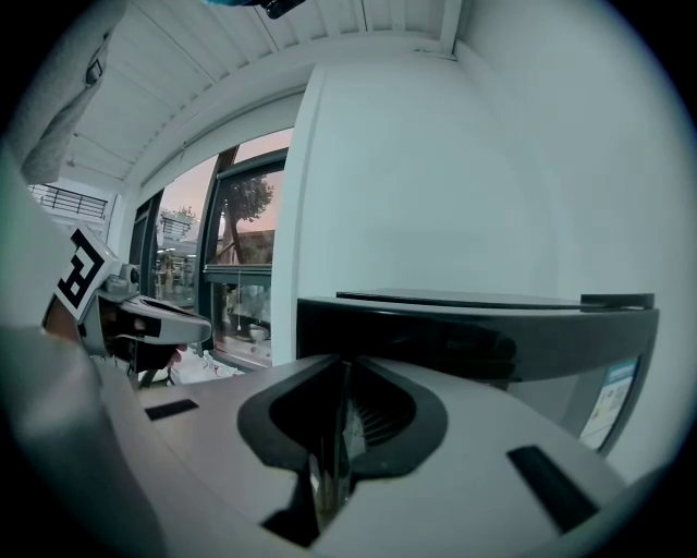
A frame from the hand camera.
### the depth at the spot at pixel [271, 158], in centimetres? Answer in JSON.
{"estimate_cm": 92}

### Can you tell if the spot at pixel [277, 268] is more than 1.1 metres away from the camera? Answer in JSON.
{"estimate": false}

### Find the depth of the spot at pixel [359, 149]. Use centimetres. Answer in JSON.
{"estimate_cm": 56}

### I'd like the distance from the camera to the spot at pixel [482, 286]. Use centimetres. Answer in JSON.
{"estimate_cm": 46}

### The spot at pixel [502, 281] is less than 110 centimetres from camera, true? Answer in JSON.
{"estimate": true}

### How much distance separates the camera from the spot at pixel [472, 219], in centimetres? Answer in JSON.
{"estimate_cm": 47}

